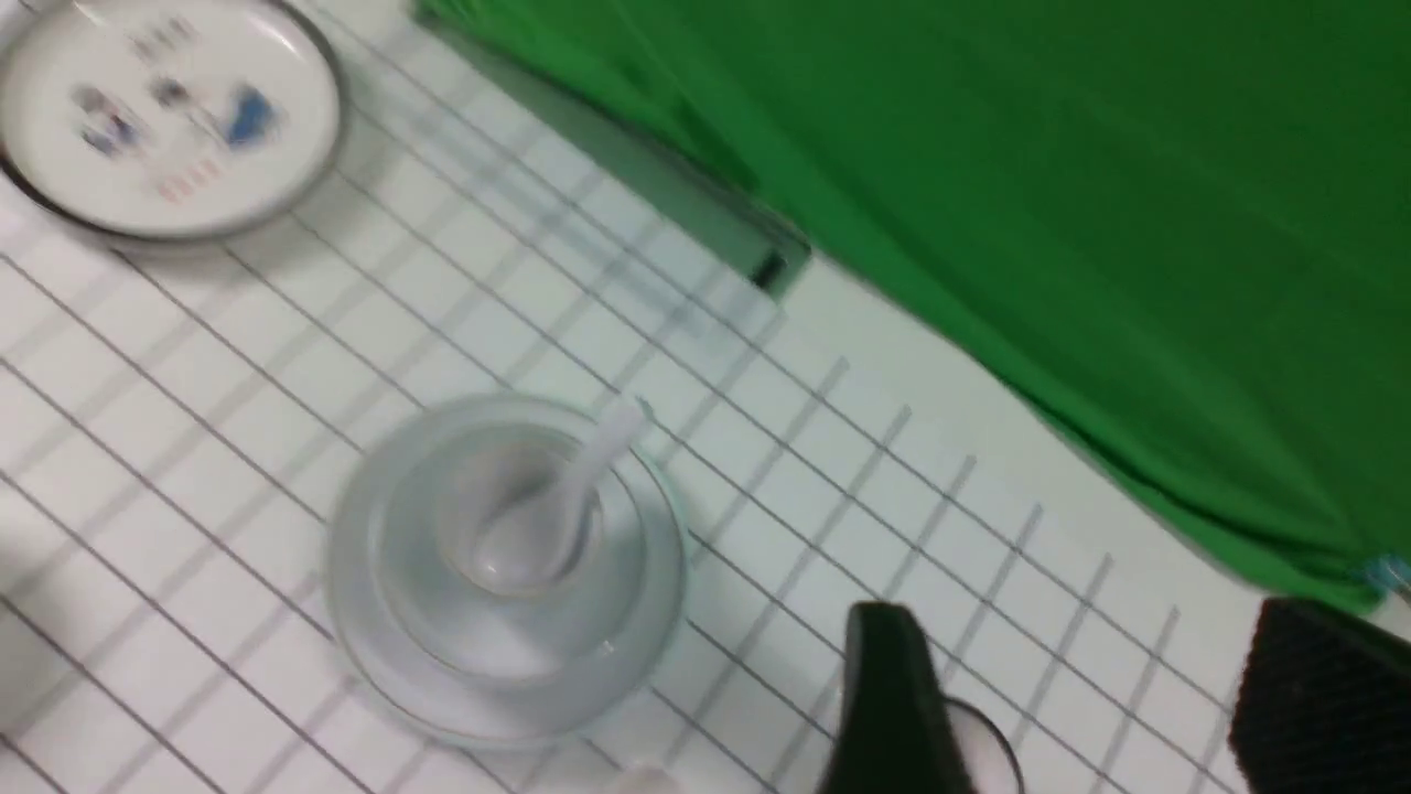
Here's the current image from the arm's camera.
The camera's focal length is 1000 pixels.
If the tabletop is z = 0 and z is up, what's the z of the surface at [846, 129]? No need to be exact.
It's 8 cm up.
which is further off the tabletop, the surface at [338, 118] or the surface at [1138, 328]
The surface at [1138, 328] is higher.
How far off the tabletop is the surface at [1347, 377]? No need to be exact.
It's 13 cm up.
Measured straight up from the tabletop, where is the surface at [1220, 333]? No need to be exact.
It's 11 cm up.
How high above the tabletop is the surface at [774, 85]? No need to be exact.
Its height is 8 cm.
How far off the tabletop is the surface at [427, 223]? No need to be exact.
It's 0 cm up.
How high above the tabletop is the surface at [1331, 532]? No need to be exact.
It's 4 cm up.
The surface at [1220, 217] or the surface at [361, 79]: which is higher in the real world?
It's the surface at [1220, 217].
